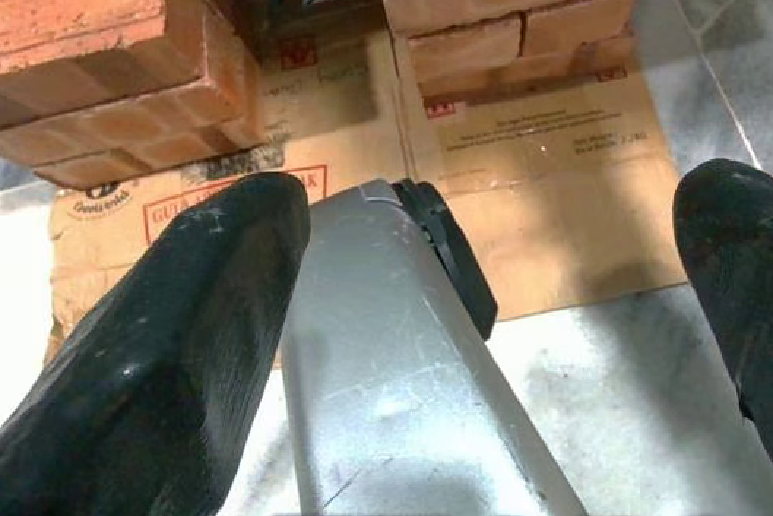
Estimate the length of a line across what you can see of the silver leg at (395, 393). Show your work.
True size ≈ 5.3 cm
Edge pixels: (293, 454), (482, 343)
Apparent size = √((482 − 293)² + (454 − 343)²) = 219 px
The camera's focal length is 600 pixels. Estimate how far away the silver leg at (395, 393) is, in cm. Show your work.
Distance from the camera = focal length × true size ÷ apparent size = 600 × 5.3 ÷ 219 = 14.5 cm
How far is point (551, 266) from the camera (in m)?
0.537
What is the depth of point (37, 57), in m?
0.417
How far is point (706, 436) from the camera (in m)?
0.477
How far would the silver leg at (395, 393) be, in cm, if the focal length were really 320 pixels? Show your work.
Distance from the camera = focal length × true size ÷ apparent size = 320 × 5.3 ÷ 219 = 7.7 cm
